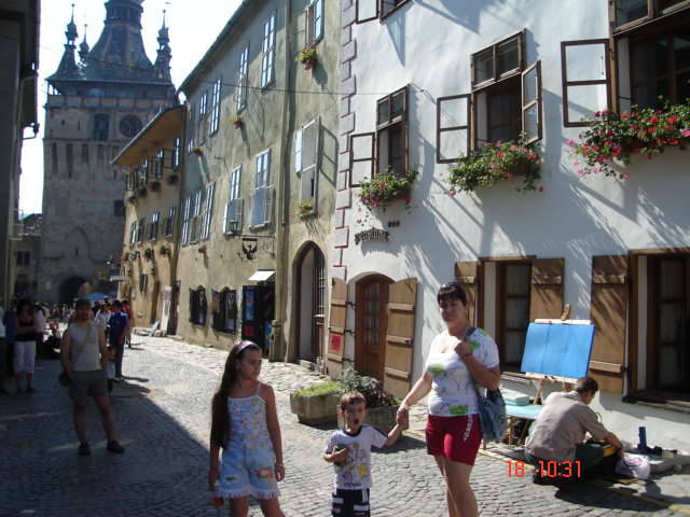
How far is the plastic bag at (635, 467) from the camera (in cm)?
574.6
